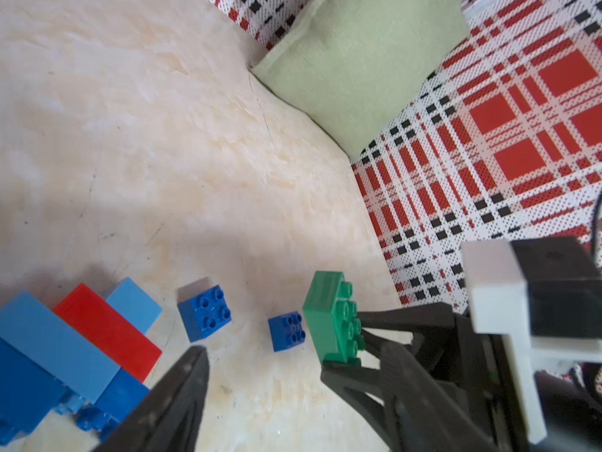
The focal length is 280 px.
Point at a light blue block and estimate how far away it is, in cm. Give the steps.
Location: (25, 323)
Edge pixels: (3, 307), (106, 386)
Span in the image = sqrt((106 - 3)**2 + (386 - 307)**2) = 130 px
Real span ~ 6.2 cm
Depth = focal length * real span / span in the image = 280 * 6.2 / 130 = 13.4 cm
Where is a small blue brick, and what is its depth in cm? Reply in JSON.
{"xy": [287, 333], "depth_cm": 28.9}
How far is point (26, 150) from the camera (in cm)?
19.0
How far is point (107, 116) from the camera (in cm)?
24.7
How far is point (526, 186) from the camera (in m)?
0.598
